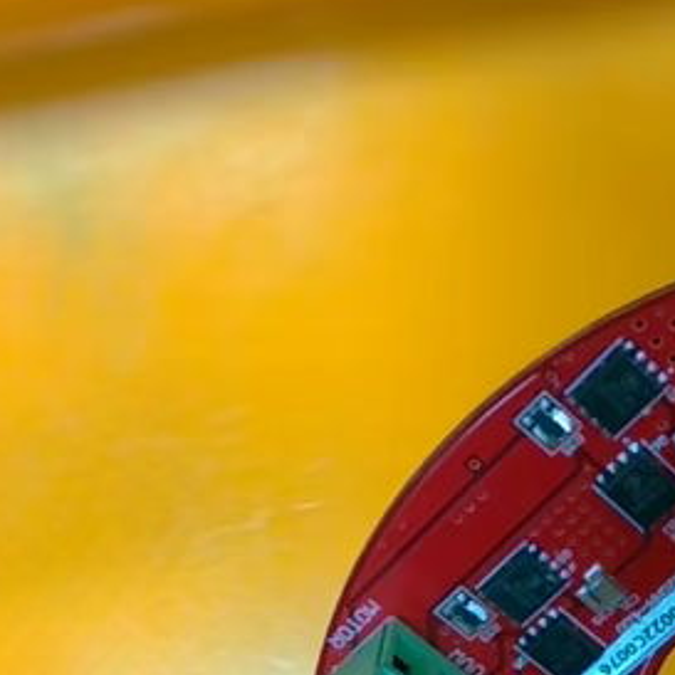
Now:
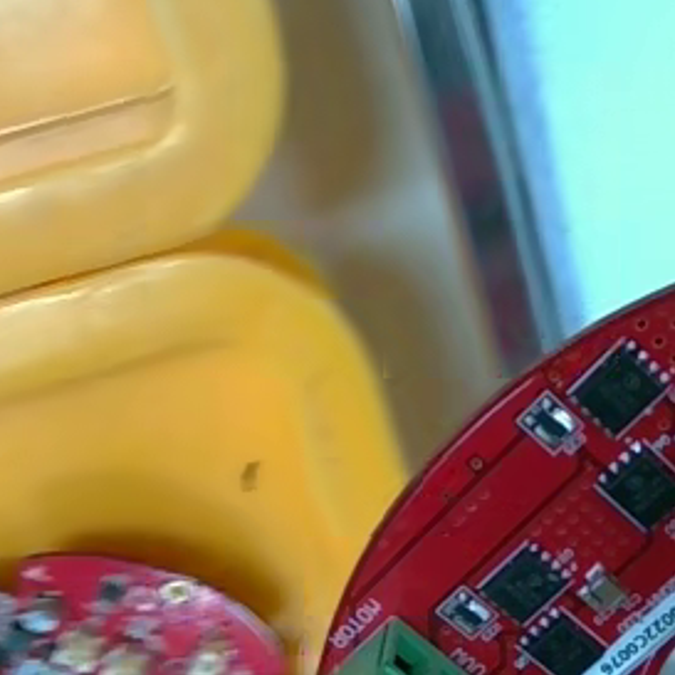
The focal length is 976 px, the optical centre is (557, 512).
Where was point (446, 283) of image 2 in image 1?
out of view
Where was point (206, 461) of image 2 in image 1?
out of view
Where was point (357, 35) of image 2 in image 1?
out of view
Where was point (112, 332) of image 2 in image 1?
out of view
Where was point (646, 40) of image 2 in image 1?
out of view
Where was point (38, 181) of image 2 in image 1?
out of view
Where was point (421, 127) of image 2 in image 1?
out of view
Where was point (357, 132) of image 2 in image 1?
out of view
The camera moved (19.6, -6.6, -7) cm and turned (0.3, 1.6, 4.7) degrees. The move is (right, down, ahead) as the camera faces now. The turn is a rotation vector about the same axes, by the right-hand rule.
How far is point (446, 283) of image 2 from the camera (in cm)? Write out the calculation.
Same point in image 1: out of view, so can't triangulate
Depth ≈ 22.1 cm
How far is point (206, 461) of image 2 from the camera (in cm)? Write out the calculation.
Same point in image 1: out of view, so can't triangulate
Depth ≈ 23.0 cm
